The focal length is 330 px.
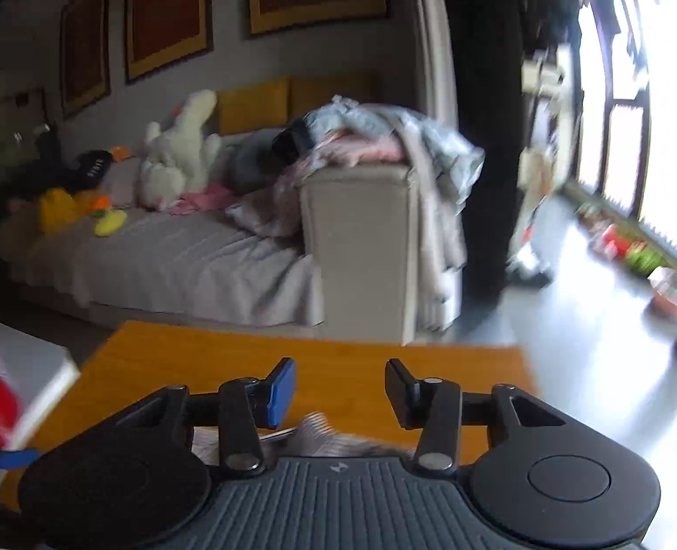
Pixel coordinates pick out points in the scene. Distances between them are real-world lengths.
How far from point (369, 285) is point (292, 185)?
30.3 centimetres

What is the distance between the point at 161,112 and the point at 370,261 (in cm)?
163.9

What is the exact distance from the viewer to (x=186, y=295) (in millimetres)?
908

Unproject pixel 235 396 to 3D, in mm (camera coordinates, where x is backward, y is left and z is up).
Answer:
(-80, 27, -32)

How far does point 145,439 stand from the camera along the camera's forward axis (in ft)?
0.174

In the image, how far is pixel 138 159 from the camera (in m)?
1.522

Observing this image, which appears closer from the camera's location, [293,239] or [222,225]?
[293,239]

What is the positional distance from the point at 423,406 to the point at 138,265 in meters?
1.086

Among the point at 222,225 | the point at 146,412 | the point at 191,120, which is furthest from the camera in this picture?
the point at 191,120

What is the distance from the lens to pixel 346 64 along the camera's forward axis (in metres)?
1.237

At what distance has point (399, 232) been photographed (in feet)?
2.248

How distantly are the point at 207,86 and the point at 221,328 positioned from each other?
4.253 ft

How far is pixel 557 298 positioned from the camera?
133.6 centimetres

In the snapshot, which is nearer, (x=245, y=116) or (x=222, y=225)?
(x=222, y=225)

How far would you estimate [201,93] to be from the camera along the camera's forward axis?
1.284 m

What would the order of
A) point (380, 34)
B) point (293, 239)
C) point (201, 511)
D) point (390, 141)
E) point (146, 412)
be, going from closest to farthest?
point (201, 511) → point (146, 412) → point (390, 141) → point (293, 239) → point (380, 34)

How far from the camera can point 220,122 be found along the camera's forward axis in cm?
137.0

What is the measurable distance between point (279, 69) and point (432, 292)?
122.3 cm

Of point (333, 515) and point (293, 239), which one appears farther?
point (293, 239)

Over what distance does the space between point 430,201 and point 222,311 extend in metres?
0.633

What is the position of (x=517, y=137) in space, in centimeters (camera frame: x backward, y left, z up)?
(-95.6, -62.7, 49.1)

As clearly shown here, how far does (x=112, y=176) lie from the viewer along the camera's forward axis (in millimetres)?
1559

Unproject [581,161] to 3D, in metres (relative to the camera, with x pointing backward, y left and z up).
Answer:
(-2.681, -2.634, 1.270)
